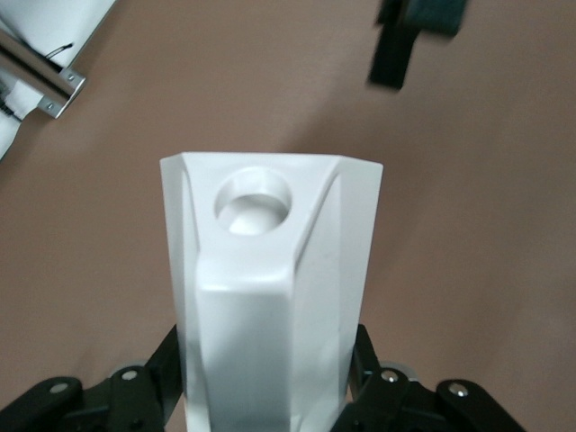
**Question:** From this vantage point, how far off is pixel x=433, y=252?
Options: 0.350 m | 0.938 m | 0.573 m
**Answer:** 0.573 m

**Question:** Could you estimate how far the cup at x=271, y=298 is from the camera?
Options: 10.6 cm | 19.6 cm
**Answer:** 10.6 cm

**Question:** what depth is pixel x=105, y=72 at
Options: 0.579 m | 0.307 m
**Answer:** 0.579 m

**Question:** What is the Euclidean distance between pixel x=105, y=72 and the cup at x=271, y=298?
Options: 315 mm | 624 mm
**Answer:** 624 mm

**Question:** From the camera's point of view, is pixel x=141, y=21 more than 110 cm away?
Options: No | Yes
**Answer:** No

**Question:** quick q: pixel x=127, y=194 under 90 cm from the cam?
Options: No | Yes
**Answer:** Yes

